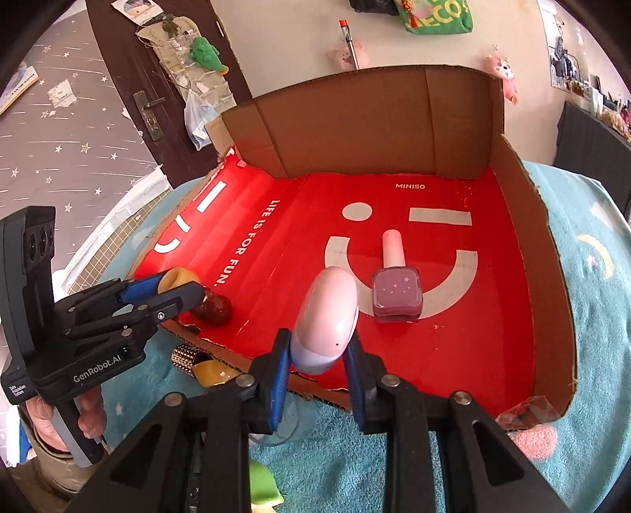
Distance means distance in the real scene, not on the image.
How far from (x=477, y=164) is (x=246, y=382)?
29.8 cm

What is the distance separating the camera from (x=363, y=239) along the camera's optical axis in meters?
0.220

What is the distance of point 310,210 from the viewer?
10.60 inches

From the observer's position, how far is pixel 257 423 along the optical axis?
0.205 ft

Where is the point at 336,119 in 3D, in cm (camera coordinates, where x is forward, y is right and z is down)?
(24.2, 2.3, -18.2)

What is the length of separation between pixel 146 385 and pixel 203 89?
1266 mm

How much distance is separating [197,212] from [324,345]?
0.897 feet

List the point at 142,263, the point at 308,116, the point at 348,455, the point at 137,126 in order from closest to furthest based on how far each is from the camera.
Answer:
1. the point at 348,455
2. the point at 142,263
3. the point at 308,116
4. the point at 137,126

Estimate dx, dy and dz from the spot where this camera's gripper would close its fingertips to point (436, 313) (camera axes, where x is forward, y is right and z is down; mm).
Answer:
(26, 85, -9)

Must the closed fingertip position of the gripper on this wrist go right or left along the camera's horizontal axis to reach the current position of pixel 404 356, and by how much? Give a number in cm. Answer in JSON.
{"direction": "right", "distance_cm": 5.7}

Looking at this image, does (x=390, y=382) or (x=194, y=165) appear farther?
(x=194, y=165)

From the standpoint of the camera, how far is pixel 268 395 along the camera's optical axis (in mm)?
72

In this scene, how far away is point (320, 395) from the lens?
109 mm

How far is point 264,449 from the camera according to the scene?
0.129 metres

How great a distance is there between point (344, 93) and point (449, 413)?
0.286 metres

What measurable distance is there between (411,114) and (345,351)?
0.246 meters

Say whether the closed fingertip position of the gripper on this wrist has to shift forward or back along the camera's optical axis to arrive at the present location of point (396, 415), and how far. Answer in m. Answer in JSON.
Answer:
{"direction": "back", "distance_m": 0.071}

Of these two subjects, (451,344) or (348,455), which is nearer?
(348,455)

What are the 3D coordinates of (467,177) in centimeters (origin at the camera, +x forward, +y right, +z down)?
(23.0, 18.0, -11.4)

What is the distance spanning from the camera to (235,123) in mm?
287

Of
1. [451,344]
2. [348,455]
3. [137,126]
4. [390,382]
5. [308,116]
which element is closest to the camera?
[390,382]

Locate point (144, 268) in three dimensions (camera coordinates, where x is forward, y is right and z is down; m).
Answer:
(0.222, -0.193, -0.007)

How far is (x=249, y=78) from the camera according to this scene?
1085mm

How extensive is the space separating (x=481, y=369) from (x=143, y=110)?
4.013 feet

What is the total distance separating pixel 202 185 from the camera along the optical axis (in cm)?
28.5

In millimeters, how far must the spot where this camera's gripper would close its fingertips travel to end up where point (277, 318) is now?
70

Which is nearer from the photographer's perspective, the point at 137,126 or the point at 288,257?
the point at 288,257
